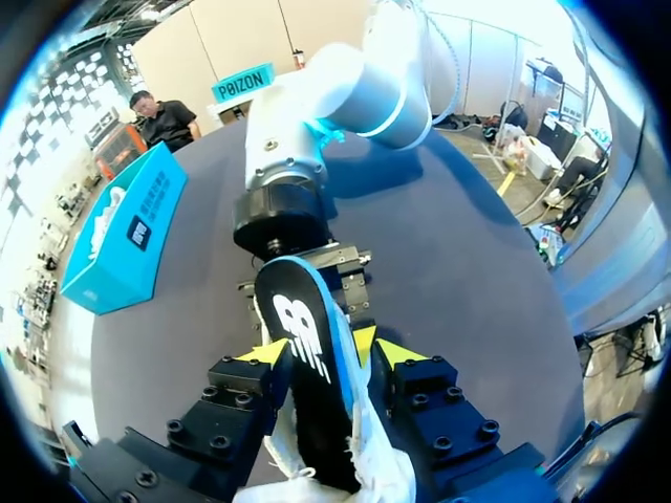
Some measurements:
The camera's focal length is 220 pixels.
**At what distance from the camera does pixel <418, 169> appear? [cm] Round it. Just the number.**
35

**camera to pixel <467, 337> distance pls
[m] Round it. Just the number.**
0.20

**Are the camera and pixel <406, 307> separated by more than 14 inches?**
No

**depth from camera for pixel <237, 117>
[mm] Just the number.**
1240

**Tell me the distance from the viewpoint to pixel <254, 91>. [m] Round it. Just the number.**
1.10

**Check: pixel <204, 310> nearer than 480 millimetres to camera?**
Yes

